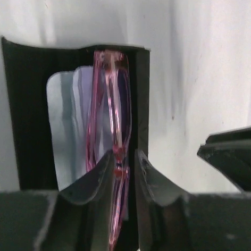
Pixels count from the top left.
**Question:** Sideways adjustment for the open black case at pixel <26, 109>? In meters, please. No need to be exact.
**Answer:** That's 0.06 meters left.

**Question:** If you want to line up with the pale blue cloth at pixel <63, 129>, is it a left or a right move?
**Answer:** Left.

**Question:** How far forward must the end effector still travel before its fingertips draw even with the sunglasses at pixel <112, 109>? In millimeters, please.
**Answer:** Something like 11 millimeters.

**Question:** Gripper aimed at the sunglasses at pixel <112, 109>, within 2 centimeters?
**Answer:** No

